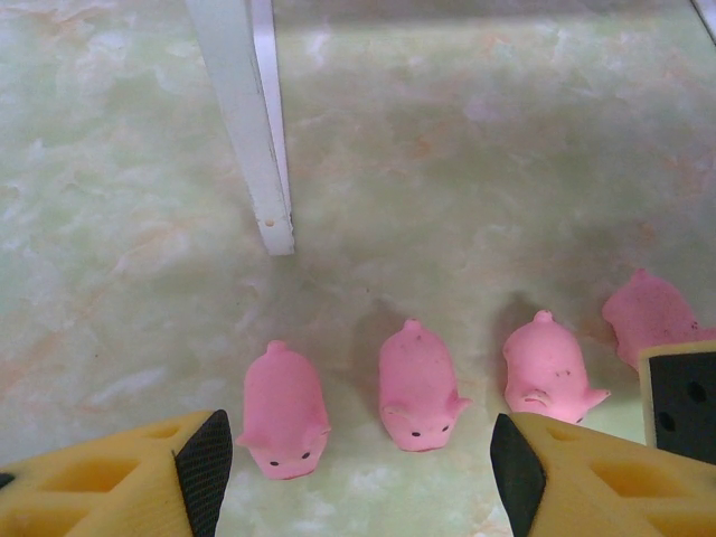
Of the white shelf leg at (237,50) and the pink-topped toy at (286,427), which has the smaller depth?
Of the white shelf leg at (237,50) and the pink-topped toy at (286,427), nearest the camera position is the white shelf leg.

